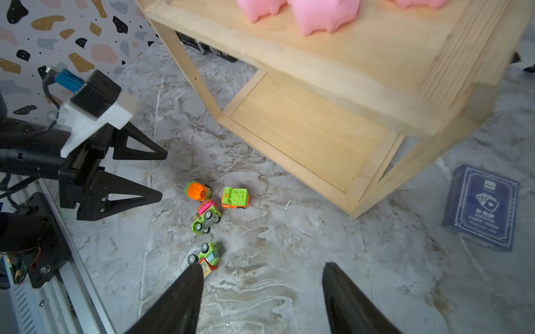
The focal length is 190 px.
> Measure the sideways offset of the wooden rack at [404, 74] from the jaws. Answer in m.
right by 0.083 m
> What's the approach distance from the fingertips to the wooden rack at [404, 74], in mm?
60 mm
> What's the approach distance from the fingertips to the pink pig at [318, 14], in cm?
9.5 cm
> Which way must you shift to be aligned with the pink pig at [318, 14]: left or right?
right
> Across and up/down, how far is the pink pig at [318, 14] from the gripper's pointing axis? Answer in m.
right by 0.036 m; up by 0.117 m
